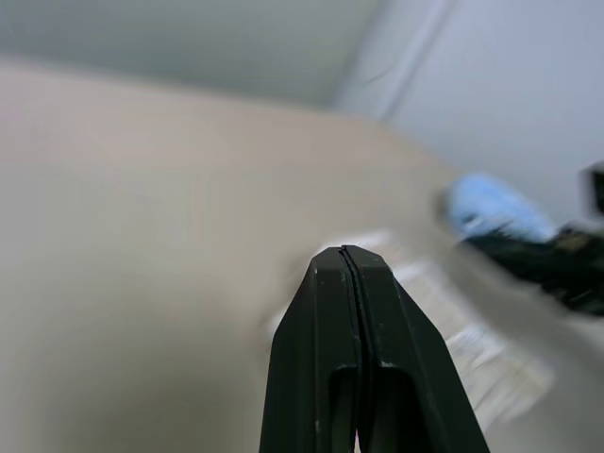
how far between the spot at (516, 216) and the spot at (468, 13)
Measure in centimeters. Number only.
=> 54.2
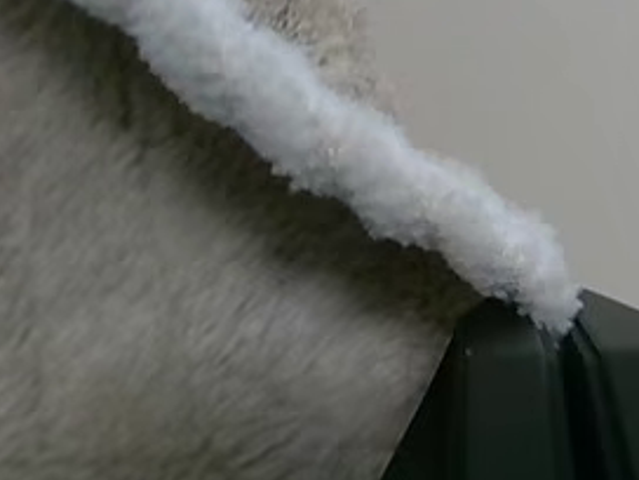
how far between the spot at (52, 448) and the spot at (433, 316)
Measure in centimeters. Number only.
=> 3.6
